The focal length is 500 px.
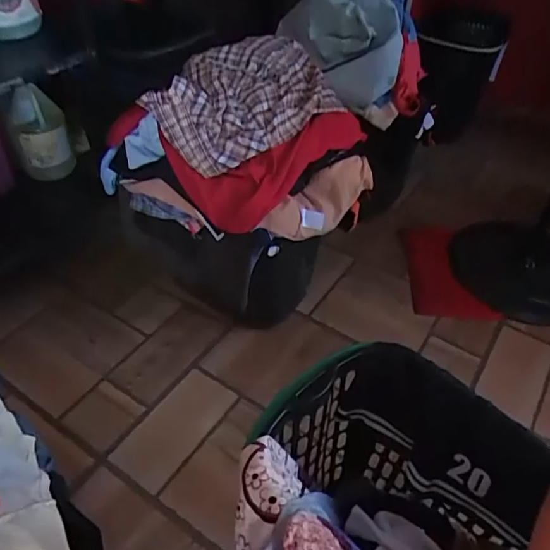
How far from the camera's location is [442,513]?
87.9 centimetres

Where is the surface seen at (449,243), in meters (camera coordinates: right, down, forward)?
(0.508, -0.091, 1.445)

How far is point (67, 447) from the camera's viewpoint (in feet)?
3.496

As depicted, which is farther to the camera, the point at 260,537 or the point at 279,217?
the point at 279,217

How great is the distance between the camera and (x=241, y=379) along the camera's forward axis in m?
1.160

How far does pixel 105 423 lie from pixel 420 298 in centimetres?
86.8

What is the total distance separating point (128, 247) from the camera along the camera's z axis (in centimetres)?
147.8

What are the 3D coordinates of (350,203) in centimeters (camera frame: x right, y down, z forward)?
(16.7, -15.7, 109.7)

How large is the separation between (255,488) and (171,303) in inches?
33.63

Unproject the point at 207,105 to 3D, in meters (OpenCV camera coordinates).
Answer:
(-0.137, -0.343, 1.004)

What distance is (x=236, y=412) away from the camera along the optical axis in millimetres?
1157

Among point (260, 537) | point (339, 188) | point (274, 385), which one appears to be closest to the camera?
point (260, 537)

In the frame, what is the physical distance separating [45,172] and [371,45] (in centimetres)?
97.5

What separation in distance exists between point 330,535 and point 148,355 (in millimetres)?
791

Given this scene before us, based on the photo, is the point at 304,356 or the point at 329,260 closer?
the point at 304,356

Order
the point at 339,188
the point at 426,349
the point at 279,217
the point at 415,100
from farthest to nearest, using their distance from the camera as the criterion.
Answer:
the point at 415,100, the point at 426,349, the point at 339,188, the point at 279,217

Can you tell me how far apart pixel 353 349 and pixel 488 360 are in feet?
2.151

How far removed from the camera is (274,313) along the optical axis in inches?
51.38

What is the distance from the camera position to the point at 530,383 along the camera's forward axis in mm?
1212

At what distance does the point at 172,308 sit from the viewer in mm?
1386

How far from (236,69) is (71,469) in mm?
900

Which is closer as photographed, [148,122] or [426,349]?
[148,122]

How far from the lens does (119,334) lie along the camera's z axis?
1298 millimetres
